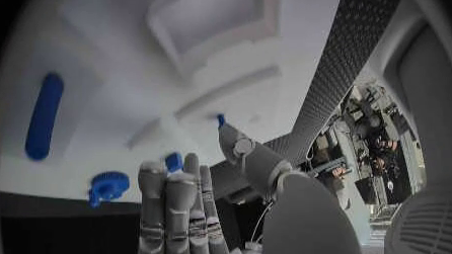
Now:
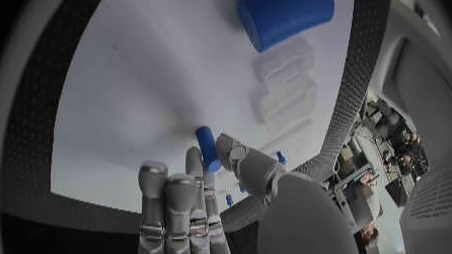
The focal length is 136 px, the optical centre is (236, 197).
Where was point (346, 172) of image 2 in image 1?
[318, 161]
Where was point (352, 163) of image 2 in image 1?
[326, 153]
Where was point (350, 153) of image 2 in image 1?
[325, 143]
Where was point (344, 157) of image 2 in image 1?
[318, 145]
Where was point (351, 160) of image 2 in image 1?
[325, 150]
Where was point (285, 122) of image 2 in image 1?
[226, 61]
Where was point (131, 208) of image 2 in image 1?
[43, 193]
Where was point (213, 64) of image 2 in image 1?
out of view
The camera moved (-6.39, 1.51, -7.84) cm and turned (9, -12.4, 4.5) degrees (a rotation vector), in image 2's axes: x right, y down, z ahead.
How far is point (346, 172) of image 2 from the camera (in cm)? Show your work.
Match in image 1: (318, 161)
Lens distortion: too large to triangulate
Depth by eye ≈ 117.2 cm
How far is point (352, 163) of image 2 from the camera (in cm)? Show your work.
Match in image 1: (326, 153)
Lens distortion: too large to triangulate
Depth by eye ≈ 113.5 cm
